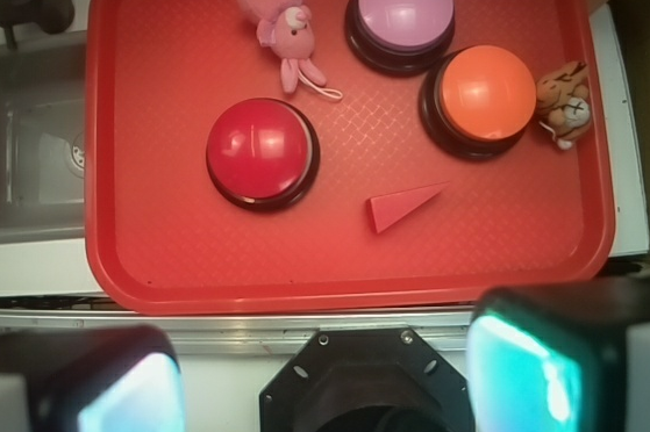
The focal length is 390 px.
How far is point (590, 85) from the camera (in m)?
0.290
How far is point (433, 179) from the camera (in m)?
0.305
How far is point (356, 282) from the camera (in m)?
0.296
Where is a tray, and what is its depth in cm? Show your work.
Position in the image: (128, 276)
Edges: (87, 134), (600, 107)
Apparent size = sqrt((600 - 87)^2 + (134 - 107)^2) = 514 px
True size ≈ 40.7 cm
Distance from the camera = focal length * true size / apparent size = 390 * 40.7 / 514 = 30.9 cm
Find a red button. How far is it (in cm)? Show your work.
Position in the image: (262, 152)
Edges: (206, 154), (318, 154)
Apparent size = 318 - 206 = 112 px
True size ≈ 8.2 cm
Distance from the camera = focal length * true size / apparent size = 390 * 8.2 / 112 = 28.6 cm
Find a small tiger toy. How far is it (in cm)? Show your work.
Position in the image: (564, 101)
Edges: (564, 65), (564, 149)
Apparent size = 149 - 65 = 84 px
True size ≈ 6.4 cm
Distance from the camera = focal length * true size / apparent size = 390 * 6.4 / 84 = 29.7 cm
